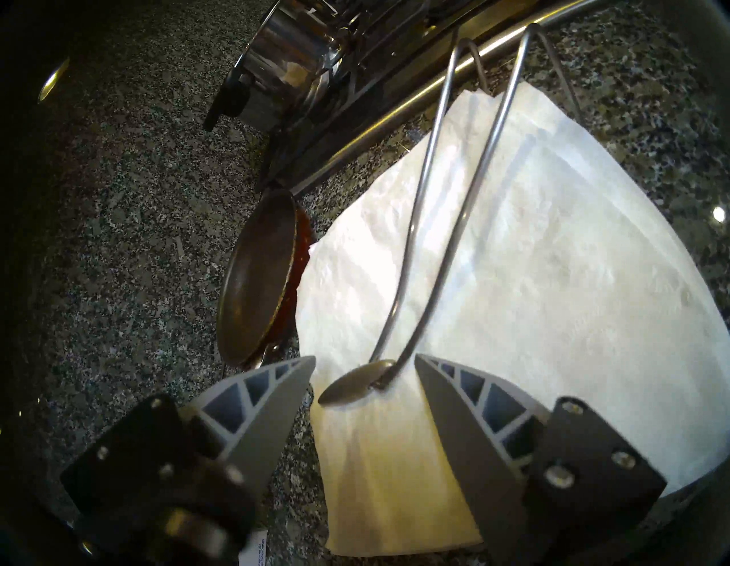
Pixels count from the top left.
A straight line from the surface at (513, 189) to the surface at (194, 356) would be 439 millimetres long.
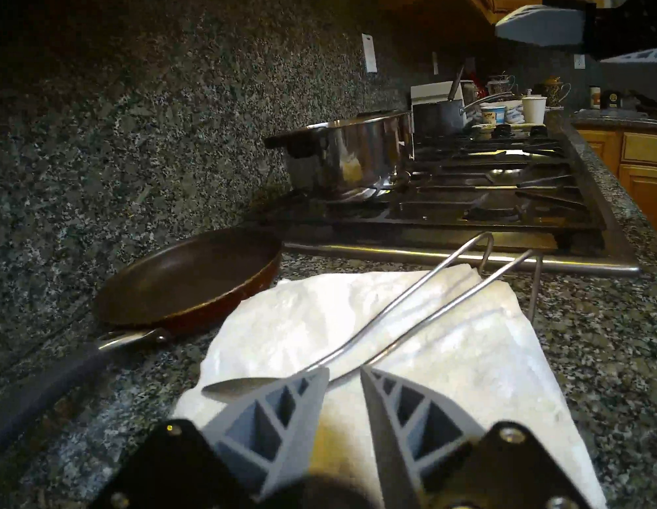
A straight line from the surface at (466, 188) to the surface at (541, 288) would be 234 millimetres long.
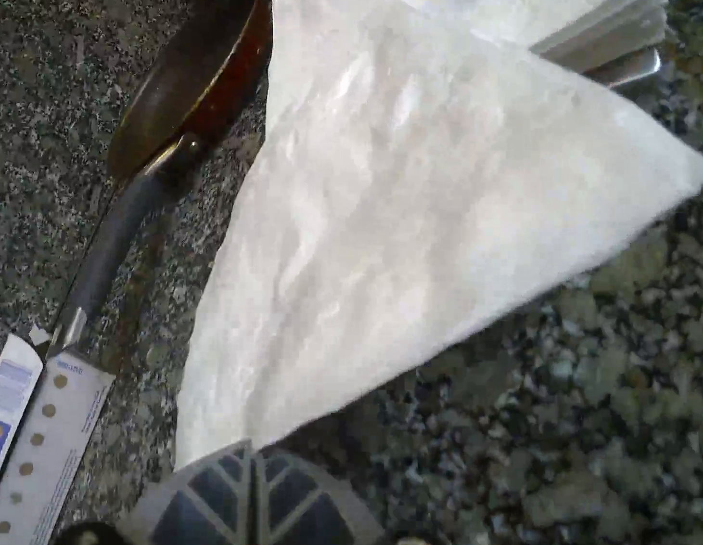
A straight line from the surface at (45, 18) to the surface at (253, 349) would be 498 millimetres long.
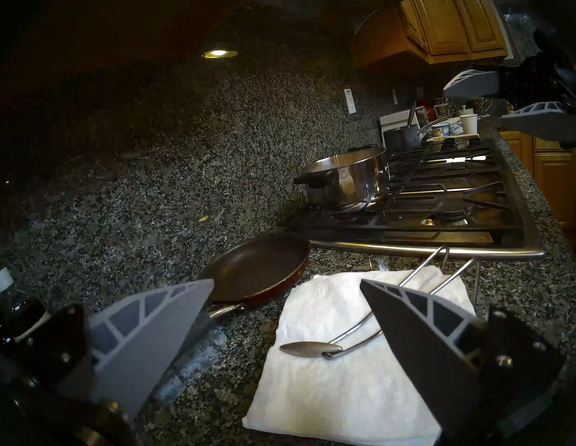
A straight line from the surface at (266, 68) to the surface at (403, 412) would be 762 millimetres long.
